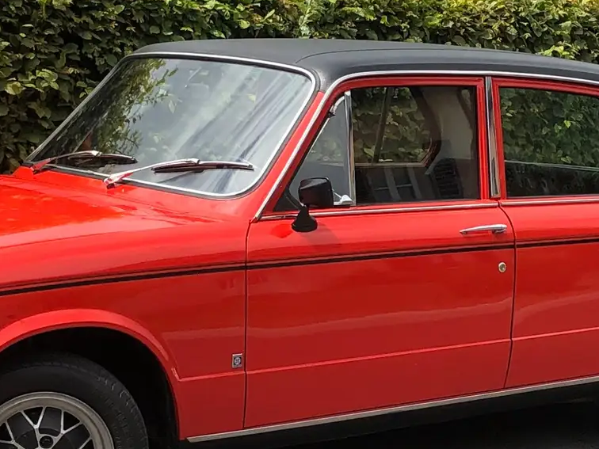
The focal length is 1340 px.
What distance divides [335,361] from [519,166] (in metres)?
1.39

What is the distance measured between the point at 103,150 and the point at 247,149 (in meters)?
0.80

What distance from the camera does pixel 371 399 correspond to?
5535 mm

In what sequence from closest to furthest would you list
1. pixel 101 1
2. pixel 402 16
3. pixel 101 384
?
pixel 101 384, pixel 101 1, pixel 402 16

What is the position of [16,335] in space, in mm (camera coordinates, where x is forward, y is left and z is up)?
(4558, 973, -381)

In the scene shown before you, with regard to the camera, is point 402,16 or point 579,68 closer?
point 579,68

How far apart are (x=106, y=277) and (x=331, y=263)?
98 cm

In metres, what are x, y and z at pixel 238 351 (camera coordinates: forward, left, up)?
(5.10, 0.23, -0.49)

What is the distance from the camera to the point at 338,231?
5370 millimetres

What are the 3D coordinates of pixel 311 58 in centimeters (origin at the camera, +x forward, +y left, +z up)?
(576, -5, 72)

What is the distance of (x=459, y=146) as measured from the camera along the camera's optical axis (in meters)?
5.99

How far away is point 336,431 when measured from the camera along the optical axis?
5506mm

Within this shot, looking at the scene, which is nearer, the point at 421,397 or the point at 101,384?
the point at 101,384

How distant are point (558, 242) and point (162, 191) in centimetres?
183

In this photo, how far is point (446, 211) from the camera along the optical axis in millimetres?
5804

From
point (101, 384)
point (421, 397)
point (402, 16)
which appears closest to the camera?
point (101, 384)

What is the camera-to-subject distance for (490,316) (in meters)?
5.83

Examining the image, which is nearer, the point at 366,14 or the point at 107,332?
the point at 107,332

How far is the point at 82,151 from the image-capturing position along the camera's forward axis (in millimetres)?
5996

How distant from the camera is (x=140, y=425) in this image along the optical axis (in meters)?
4.87

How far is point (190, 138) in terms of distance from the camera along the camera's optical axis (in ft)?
18.5

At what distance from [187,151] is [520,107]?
1647mm

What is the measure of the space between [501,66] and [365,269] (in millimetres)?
1377
